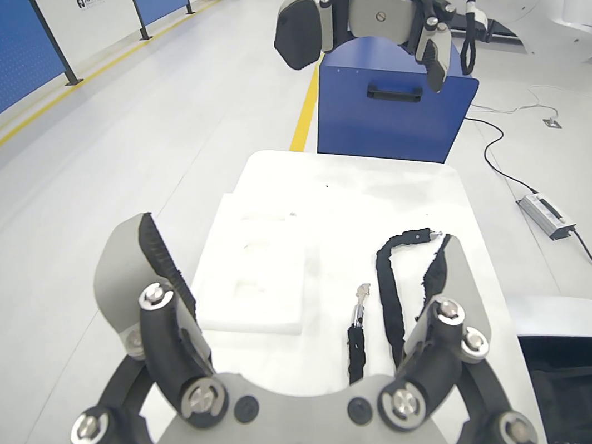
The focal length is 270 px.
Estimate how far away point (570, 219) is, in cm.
132.2
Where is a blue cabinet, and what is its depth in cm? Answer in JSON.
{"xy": [393, 108], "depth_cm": 72.4}
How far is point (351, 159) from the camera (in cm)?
77.8
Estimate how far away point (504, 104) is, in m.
2.299
